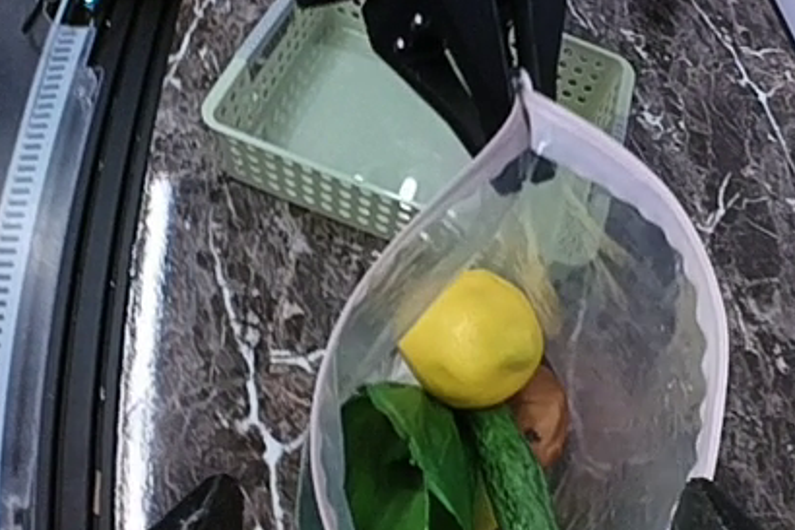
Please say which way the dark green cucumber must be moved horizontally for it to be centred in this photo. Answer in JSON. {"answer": "left"}
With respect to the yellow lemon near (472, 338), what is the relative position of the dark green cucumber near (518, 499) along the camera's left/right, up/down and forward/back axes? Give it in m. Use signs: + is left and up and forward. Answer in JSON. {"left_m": -0.020, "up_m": -0.068, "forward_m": -0.020}
